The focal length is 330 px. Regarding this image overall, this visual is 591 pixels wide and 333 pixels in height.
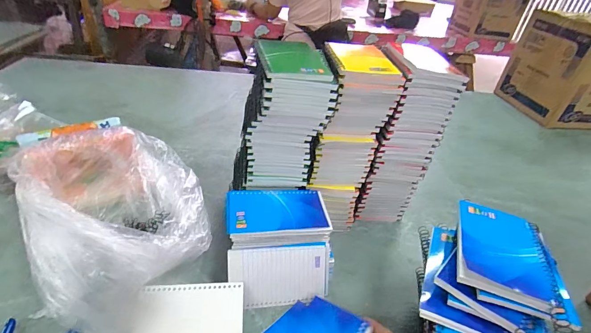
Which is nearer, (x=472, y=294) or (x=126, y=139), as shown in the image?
(x=472, y=294)

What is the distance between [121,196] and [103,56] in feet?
6.038

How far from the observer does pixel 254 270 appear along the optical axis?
1.422 feet

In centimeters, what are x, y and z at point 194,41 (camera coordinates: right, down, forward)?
(-56.4, -69.9, 181.8)

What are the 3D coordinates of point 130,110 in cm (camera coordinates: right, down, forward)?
(-43.0, -14.6, 85.0)

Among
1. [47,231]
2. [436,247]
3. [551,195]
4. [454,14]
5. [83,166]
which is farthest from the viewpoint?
[454,14]

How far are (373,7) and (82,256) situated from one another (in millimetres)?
2666

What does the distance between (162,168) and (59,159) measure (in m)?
0.148

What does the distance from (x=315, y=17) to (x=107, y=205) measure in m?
1.513

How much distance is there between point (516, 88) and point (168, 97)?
1179 mm

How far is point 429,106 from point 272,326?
1.225 ft

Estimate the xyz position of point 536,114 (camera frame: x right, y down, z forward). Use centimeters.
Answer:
(81.2, -17.3, 109.4)

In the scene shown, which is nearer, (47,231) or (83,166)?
(47,231)

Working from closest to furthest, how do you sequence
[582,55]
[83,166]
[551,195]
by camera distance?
[83,166] → [551,195] → [582,55]

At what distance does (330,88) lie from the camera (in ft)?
1.310

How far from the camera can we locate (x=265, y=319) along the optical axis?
432 millimetres

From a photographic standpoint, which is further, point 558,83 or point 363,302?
point 558,83

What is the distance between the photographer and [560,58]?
3.319 feet

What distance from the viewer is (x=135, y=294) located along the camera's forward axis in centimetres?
39.7

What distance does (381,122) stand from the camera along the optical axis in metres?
0.471

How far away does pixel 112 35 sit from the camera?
1963 mm

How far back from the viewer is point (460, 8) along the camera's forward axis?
2.330 metres

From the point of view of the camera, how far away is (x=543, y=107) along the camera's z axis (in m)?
1.069
